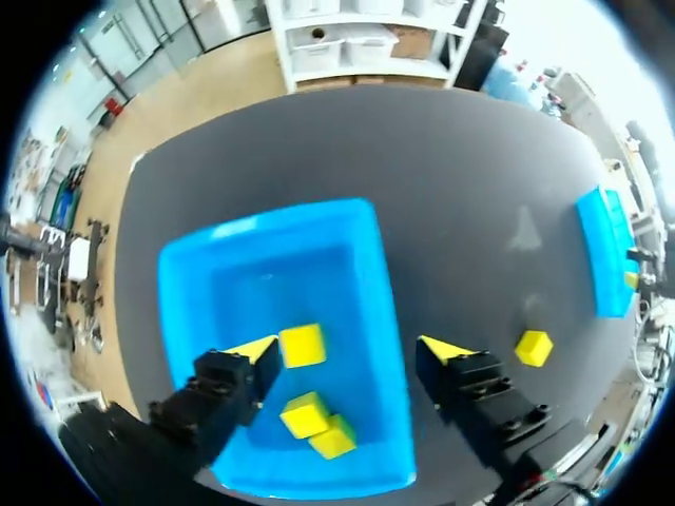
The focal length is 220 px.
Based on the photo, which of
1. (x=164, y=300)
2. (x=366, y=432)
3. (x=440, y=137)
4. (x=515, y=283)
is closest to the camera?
(x=164, y=300)

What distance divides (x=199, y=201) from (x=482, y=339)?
0.353 metres

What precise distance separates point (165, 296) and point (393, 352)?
0.568 ft

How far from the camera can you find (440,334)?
19.2cm

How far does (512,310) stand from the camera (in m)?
0.195

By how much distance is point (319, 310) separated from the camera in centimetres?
19.4

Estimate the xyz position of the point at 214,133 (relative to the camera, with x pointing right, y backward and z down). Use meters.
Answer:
(-0.186, -0.234, -0.174)

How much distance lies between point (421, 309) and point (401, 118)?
0.745ft

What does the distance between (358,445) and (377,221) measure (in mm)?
232

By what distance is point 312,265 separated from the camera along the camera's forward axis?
0.201m

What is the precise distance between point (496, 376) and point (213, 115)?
1.805 m

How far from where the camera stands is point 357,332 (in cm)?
19.1

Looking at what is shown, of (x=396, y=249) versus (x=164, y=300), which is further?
(x=396, y=249)

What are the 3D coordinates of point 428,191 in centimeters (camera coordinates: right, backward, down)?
(8.6, -21.7, -7.0)

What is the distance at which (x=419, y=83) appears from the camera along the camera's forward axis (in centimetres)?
116.7

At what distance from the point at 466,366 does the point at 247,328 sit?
0.617 feet

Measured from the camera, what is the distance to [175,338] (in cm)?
12.6

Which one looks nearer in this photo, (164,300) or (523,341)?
(164,300)

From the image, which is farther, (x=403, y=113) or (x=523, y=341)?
(x=403, y=113)

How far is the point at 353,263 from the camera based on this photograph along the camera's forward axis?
20.0 centimetres

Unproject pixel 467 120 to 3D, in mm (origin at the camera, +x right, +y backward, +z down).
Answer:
(173, -241, -198)

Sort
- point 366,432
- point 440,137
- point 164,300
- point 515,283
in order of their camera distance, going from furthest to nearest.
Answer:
point 440,137
point 515,283
point 366,432
point 164,300

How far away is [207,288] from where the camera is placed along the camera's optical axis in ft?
0.630
